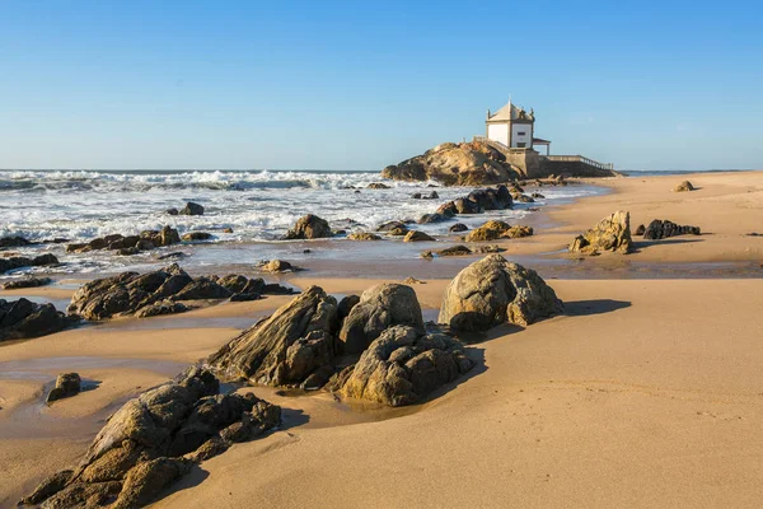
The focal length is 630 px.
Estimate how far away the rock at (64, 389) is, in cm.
595.3
